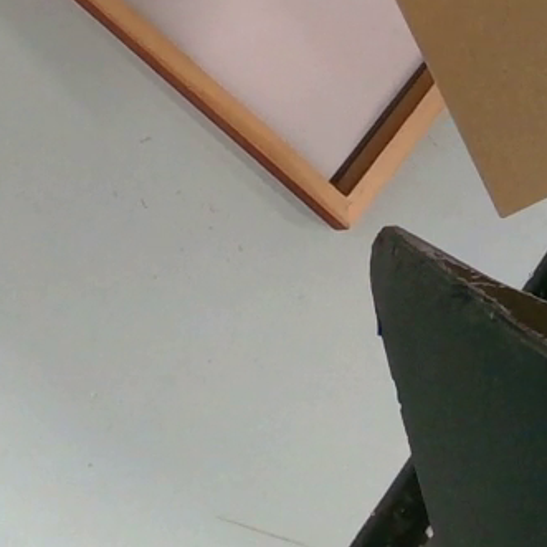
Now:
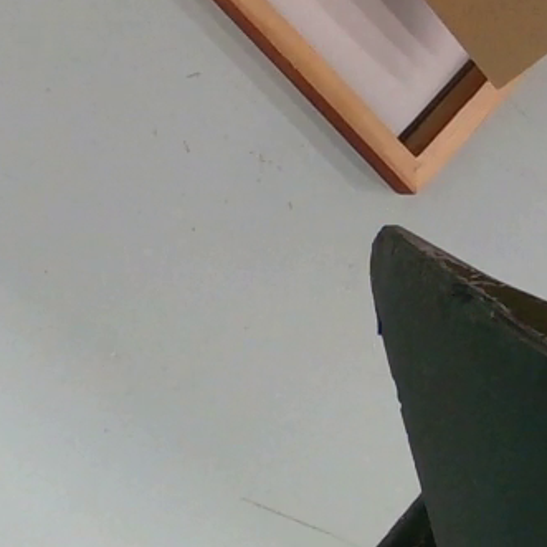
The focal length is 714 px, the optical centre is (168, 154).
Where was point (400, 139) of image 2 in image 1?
[331, 182]
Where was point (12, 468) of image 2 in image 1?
[6, 507]
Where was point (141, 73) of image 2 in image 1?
[98, 141]
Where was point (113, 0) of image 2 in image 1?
[69, 79]
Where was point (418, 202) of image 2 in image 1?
[352, 236]
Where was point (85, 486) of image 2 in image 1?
[73, 519]
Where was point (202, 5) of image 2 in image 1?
[148, 77]
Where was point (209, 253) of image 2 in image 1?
[170, 297]
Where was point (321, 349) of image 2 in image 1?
[278, 375]
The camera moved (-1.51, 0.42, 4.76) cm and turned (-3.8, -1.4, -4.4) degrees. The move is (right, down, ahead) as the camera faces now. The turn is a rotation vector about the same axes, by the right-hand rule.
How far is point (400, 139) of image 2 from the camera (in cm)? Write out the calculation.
Match in image 1: (331, 182)
Lens distortion: small
Corrected for the turn = (331, 182) rotated by (3.8, 1.4, 4.4) degrees = (348, 148)
Parallax in x = 348 − 400 = -52 px
Pixels from centre = 348 − 168 = 180 px
Depth = (focal length × move right − pixels from centre × move ahead) ÷ parallax = (714 × (-1.51) − 180 × 4.76) ÷ (-52) = (-1078.14 − 856.8) ÷ (-52) = -1934.94 ÷ (-52) = 37.2 cm
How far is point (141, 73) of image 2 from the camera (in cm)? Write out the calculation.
Match in image 1: (98, 141)
Lens distortion: small
Corrected for the turn = (98, 141) rotated by (3.8, 1.4, 4.4) degrees = (118, 89)
Parallax in x = 118 − 141 = -23 px
Pixels from centre = 118 − 168 = -50 px
Depth = (focal length × move right − pixels from centre × move ahead) ÷ parallax = (714 × (-1.51) − (-50) × 4.76) ÷ (-23) = (-1078.14 − (-238)) ÷ (-23) = -840.14 ÷ (-23) = 36.5 cm
